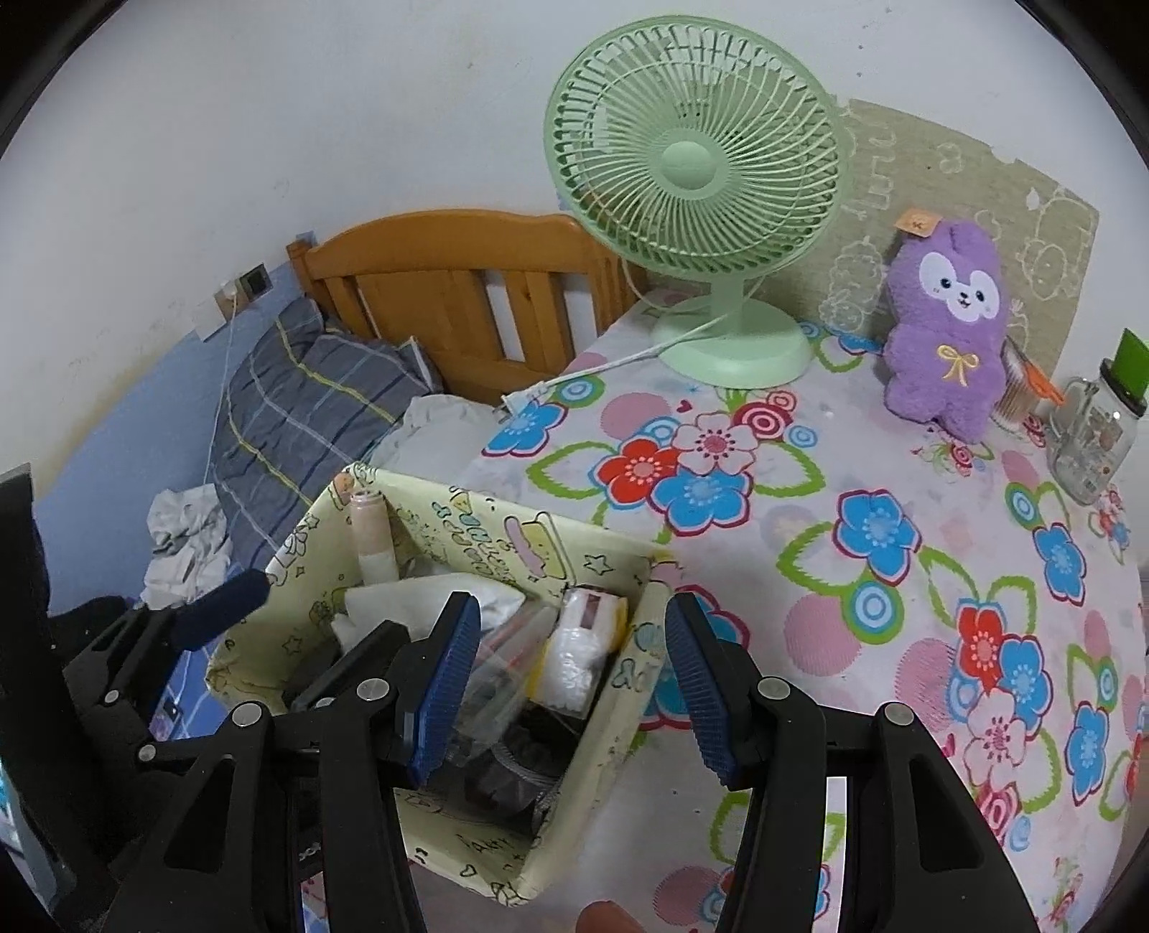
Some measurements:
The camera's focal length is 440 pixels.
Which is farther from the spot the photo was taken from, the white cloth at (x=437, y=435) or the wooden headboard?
wooden headboard
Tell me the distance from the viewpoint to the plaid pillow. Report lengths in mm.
767
